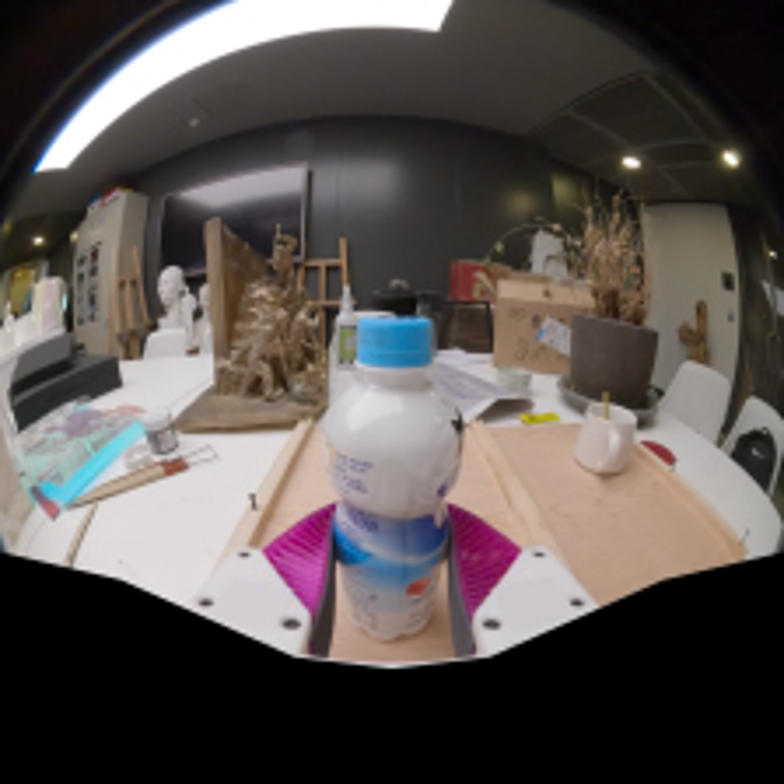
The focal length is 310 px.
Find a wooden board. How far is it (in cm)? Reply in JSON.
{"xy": [596, 509], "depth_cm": 27.8}
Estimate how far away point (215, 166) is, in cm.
188.9
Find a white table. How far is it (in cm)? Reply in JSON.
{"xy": [159, 526], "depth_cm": 23.0}
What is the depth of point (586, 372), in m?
0.545
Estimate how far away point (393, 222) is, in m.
2.266
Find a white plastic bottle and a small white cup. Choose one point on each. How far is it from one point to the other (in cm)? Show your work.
White plastic bottle: pixel (393, 474), depth: about 9.8 cm
Small white cup: pixel (607, 442), depth: about 32.6 cm
Difference in the image plane: about 28.4 cm
Depth difference = 32.6 - 9.8 = 22.8 cm
Straight-line distance = sqrt(difference in the image plane^2 + depth difference^2) = sqrt(28.4^2 + 22.8^2) = 36.4 cm
